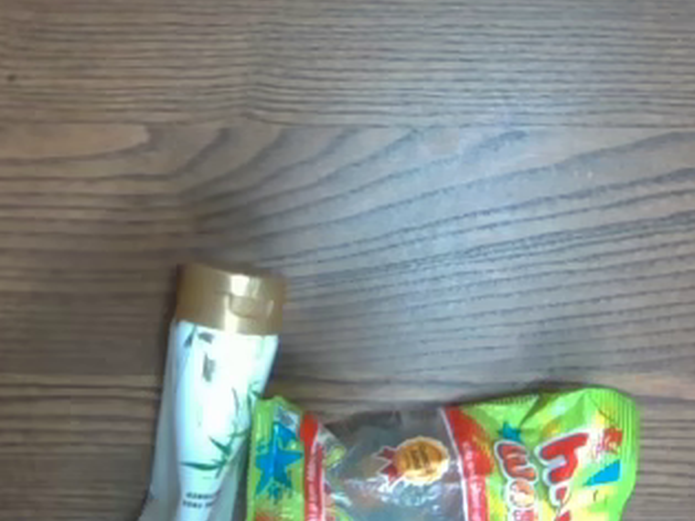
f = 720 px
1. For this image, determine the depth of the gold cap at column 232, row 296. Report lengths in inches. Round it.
Around 12 inches.
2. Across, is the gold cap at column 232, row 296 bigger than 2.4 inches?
nope
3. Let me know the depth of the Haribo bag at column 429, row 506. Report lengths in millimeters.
I'd say 306 millimeters.
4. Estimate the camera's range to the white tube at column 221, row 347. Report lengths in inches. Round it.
It's about 12 inches away.
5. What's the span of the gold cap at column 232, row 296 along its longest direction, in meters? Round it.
0.04 meters or so.
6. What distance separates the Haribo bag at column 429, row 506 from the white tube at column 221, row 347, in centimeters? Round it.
About 11 centimeters, straight-line.
